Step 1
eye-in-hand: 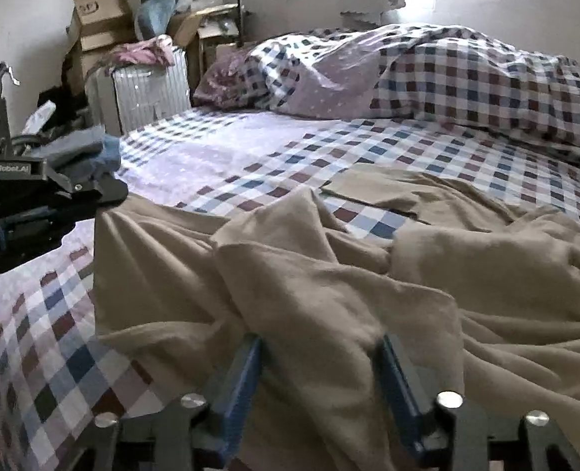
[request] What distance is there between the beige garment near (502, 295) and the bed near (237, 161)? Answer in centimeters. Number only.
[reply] 43.5
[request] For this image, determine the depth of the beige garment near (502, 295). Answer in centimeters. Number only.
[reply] 16.7
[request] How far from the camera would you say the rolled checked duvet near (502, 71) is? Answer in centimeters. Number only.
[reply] 47.8
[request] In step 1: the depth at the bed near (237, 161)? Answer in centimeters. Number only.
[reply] 49.9
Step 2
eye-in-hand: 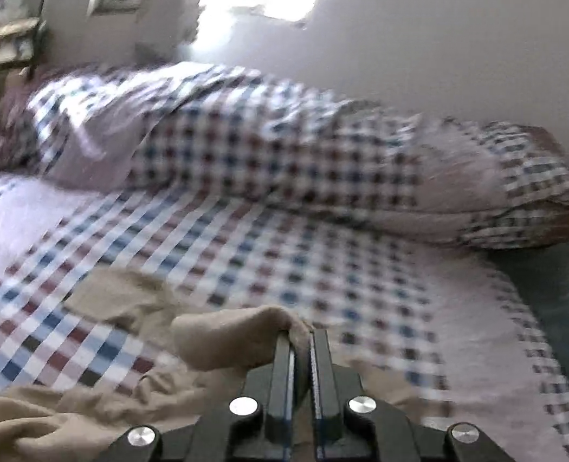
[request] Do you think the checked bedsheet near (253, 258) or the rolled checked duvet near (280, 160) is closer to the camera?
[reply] checked bedsheet
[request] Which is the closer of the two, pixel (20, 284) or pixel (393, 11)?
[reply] pixel (20, 284)
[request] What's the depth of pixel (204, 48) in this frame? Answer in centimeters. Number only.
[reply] 109.1
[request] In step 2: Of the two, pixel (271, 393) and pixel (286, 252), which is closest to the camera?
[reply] pixel (271, 393)
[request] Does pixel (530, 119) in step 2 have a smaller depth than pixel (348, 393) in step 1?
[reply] no
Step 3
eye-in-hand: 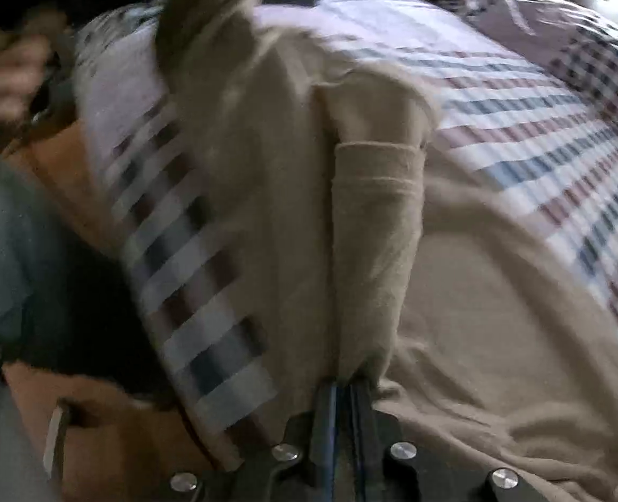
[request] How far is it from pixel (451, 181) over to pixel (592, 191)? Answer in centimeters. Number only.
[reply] 27.3
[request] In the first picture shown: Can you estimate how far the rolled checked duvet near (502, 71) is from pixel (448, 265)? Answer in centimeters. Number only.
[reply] 59.9
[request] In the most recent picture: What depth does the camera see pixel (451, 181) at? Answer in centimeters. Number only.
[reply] 19.2
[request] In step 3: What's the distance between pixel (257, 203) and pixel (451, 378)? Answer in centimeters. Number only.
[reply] 13.4
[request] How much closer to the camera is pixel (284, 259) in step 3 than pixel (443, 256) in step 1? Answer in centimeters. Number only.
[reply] 3.6
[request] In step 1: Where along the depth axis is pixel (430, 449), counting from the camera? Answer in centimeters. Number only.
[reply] 5.5
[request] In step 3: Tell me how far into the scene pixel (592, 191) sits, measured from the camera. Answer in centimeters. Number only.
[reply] 28.9
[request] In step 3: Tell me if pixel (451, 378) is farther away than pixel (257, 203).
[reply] no
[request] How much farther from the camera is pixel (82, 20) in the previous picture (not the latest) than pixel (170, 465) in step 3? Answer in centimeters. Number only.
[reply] 58.4
